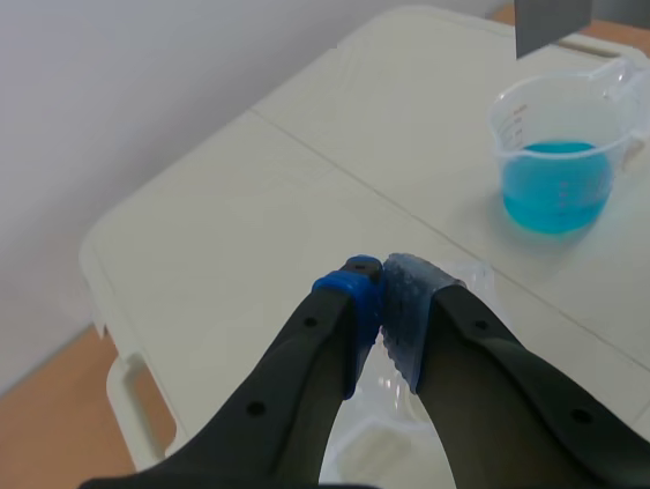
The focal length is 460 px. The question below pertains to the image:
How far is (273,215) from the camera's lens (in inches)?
17.81

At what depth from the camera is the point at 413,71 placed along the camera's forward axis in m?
0.525

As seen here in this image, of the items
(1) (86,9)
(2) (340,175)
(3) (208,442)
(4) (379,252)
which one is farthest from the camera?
(1) (86,9)

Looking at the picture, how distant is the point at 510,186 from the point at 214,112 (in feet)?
1.719

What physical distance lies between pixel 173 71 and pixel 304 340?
2.192ft

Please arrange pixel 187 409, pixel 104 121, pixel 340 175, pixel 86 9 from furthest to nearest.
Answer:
1. pixel 104 121
2. pixel 86 9
3. pixel 340 175
4. pixel 187 409

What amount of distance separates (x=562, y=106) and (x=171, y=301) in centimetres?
36.6

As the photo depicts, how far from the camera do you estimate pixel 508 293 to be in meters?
0.319

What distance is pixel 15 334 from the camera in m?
0.697

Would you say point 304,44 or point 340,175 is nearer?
point 340,175

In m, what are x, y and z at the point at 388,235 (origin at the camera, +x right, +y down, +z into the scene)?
(0.055, -0.008, 0.389)

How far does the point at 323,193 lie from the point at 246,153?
13.6 centimetres

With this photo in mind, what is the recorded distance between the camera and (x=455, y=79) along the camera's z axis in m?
0.491

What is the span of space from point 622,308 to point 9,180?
688 mm

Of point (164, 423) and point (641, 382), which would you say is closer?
point (641, 382)

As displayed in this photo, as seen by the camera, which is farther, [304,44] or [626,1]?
[626,1]

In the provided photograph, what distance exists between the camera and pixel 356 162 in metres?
0.460

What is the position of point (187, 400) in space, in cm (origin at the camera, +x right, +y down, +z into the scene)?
(-10.6, 12.0, 34.8)

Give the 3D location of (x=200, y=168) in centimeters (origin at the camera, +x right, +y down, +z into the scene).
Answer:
(-14.7, -9.0, 54.5)

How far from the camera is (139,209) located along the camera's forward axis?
1.749 ft

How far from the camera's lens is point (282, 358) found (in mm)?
67

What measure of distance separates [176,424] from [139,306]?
133mm

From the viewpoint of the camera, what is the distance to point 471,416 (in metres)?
0.070
